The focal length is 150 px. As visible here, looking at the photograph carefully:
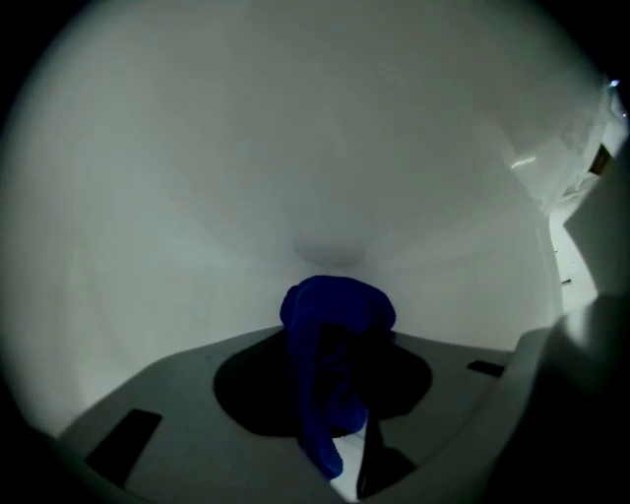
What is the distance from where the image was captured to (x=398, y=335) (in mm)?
70

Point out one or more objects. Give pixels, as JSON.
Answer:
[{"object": "white inner wall", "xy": [316, 149]}, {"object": "dark blue cloth", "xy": [338, 302]}]

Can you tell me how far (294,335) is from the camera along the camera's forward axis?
0.253ft

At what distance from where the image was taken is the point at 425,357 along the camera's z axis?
0.044 metres

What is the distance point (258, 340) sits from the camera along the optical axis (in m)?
0.069
